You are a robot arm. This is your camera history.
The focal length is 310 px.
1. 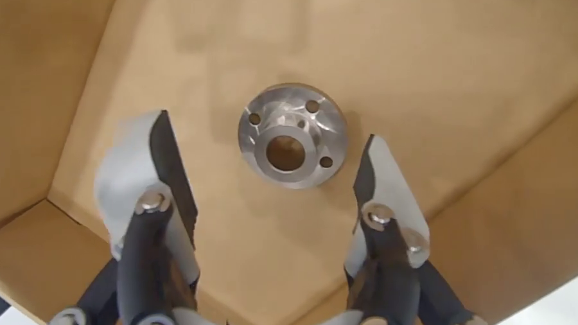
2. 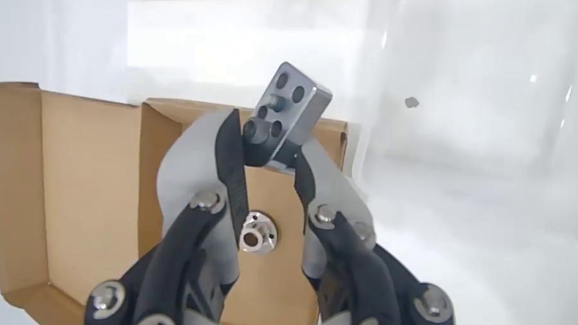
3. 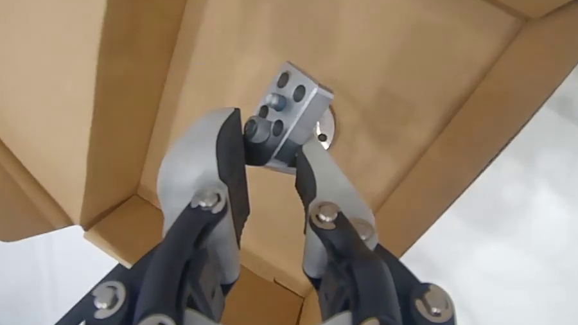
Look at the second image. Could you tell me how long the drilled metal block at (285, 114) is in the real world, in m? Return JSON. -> {"answer_m": 0.042}
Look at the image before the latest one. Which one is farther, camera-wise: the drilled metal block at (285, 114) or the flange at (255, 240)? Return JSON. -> {"answer": "flange"}
